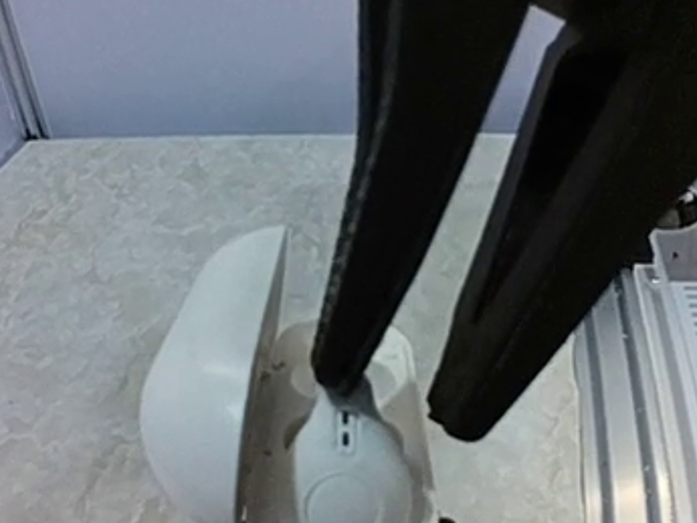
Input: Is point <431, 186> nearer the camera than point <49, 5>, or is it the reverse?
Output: Point <431, 186>.
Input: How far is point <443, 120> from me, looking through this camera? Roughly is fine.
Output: ~7 cm.
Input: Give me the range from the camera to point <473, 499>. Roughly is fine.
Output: ~41 cm.
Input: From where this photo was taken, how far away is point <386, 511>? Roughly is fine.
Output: ~8 cm.
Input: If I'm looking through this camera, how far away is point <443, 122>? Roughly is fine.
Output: ~7 cm.
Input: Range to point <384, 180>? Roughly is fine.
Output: ~7 cm.
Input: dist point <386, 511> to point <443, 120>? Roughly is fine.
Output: ~4 cm.
